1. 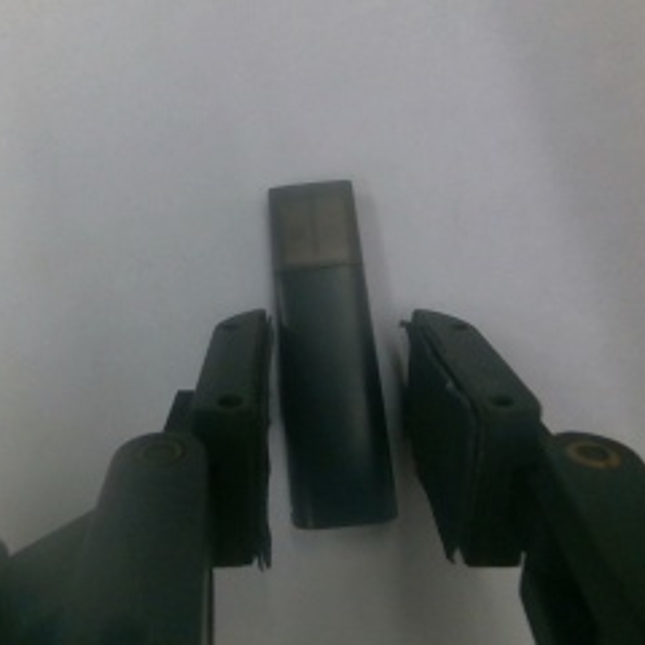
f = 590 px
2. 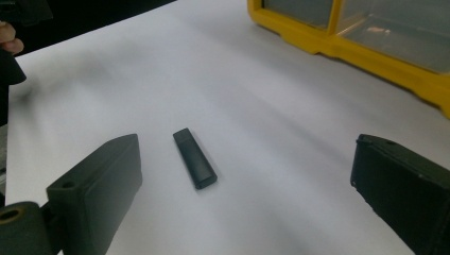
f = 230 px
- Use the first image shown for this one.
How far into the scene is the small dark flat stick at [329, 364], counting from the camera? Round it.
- About 3 inches.
